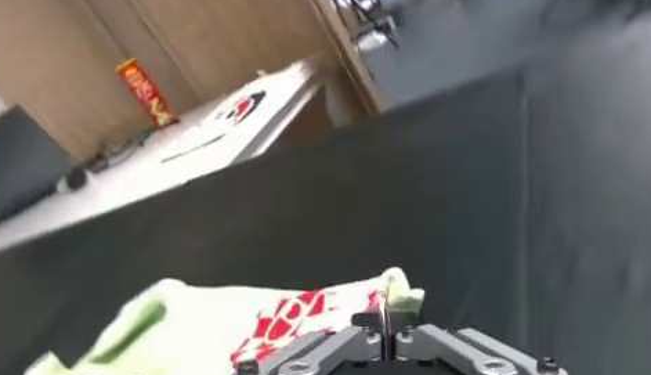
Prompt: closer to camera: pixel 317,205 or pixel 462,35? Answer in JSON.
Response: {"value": "pixel 317,205"}

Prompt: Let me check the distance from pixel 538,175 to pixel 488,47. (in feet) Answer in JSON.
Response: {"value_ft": 8.3}

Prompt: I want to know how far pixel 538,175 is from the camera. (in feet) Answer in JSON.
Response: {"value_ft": 0.9}

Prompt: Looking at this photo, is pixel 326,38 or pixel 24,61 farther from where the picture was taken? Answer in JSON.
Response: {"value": "pixel 24,61"}

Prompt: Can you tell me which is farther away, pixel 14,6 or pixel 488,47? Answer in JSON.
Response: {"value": "pixel 488,47"}

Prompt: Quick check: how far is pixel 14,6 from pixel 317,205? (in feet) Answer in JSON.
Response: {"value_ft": 5.9}

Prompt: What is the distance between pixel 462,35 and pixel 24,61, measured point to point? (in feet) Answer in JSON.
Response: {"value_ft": 7.7}

